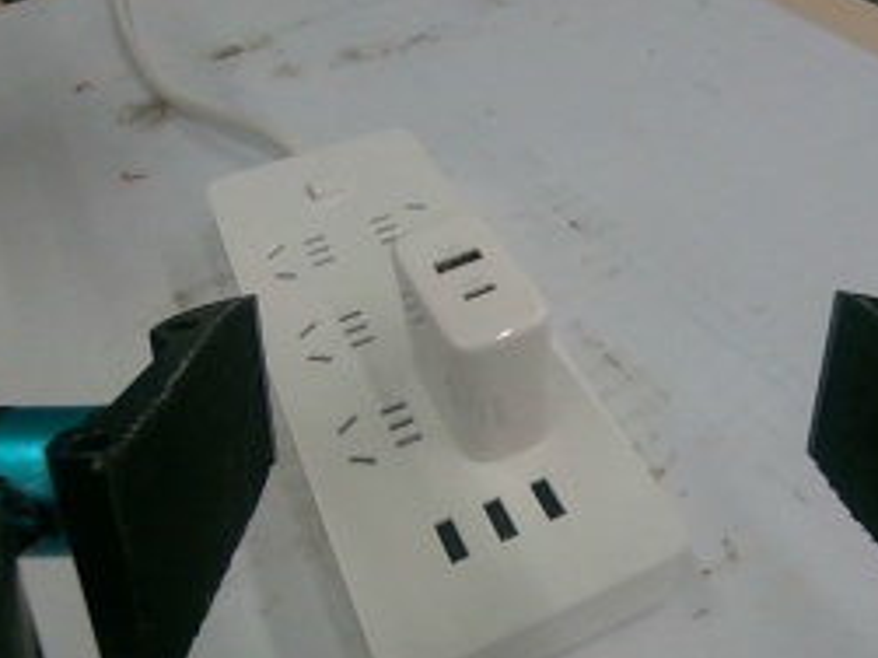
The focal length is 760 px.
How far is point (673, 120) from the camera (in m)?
0.362
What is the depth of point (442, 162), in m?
0.349
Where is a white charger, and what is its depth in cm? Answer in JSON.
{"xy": [473, 302], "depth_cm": 18.5}
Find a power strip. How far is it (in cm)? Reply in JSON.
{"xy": [505, 551], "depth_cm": 19.3}
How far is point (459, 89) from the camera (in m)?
0.387
